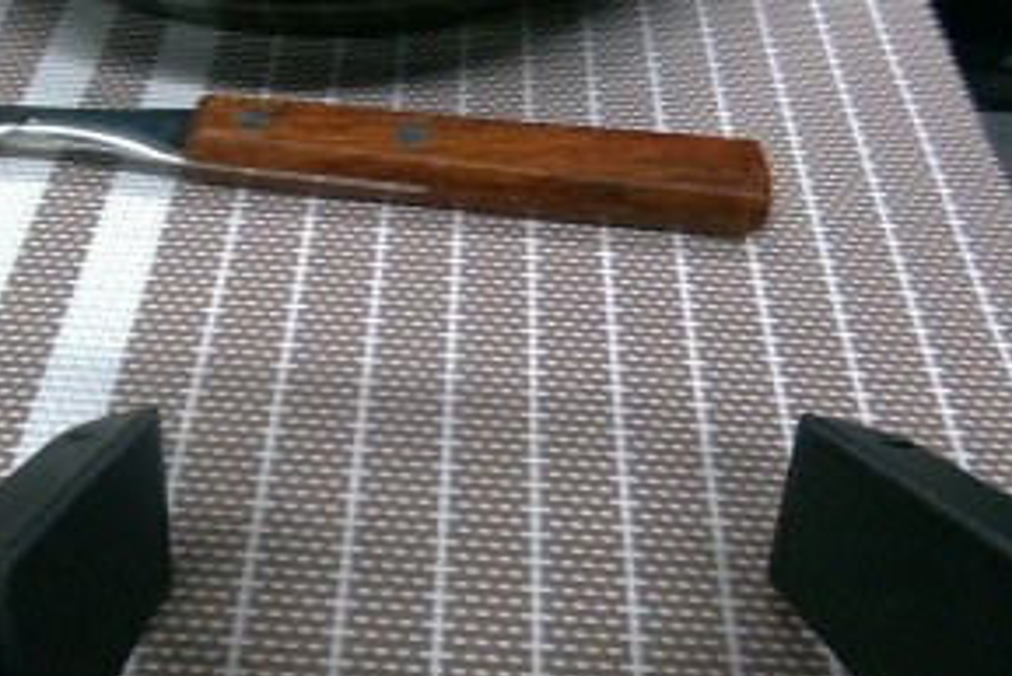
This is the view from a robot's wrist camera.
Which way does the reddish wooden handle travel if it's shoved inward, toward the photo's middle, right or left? left
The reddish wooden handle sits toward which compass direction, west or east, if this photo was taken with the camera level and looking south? west
